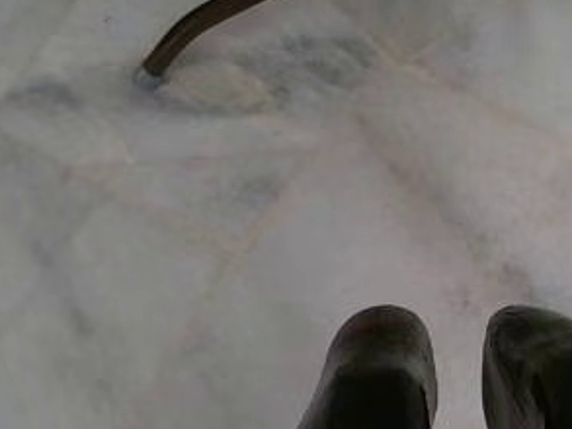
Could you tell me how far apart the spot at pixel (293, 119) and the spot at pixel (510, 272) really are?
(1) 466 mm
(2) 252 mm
2

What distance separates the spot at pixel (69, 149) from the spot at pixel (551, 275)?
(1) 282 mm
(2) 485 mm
2

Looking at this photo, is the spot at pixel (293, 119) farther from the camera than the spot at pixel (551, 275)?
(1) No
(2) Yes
2

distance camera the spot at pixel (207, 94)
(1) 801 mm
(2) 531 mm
1

